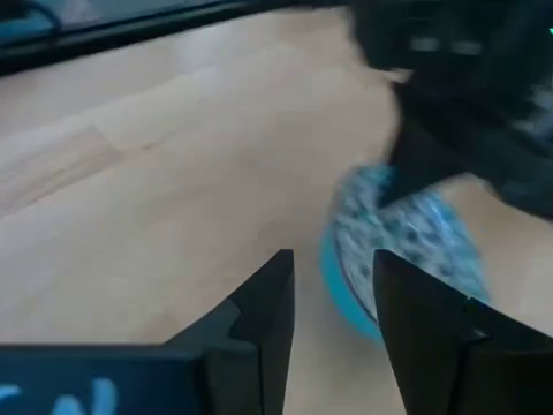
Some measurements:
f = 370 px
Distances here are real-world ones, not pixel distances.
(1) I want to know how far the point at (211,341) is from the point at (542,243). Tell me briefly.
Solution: Around 53.5 cm.
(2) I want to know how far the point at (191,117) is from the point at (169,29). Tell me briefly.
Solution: Around 13.6 cm.
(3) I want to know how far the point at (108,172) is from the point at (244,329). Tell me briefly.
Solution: Around 23.9 cm.
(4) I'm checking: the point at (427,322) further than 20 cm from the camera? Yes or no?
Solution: no
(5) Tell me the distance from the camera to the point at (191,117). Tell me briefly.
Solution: Somewhere near 33.5 cm.
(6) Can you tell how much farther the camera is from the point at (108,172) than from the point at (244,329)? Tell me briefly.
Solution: Roughly 20.5 cm.
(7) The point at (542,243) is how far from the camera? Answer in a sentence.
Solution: It's roughly 46.1 cm from the lens.
